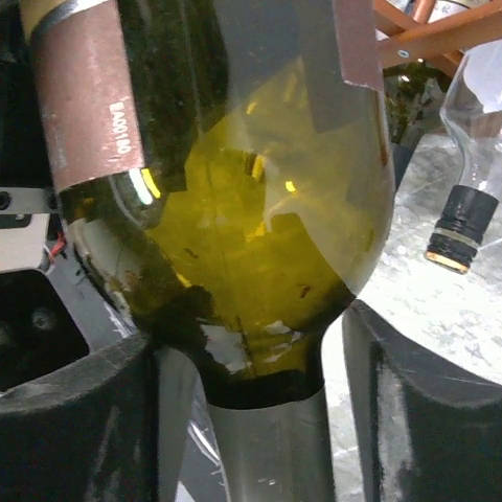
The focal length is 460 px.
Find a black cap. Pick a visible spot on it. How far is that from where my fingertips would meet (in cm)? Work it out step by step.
Where the fingertips would meet: pixel (274, 306), depth ≈ 14.9 cm
Black cap: pixel (459, 230), depth ≈ 26.8 cm
Ahead = object depth − fingertip depth = 26.8 − 14.9 = 11.9 cm
Right of the fingertips ≈ 10.5 cm
Down from the fingertips ≈ -3.0 cm
Straight-line distance = √(ahead² + right² + down²) = √(11.9² + 10.5² + (-3.0)²) = 16.2 cm
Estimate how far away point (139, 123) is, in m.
0.079
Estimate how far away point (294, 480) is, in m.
0.112
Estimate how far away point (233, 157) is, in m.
0.081
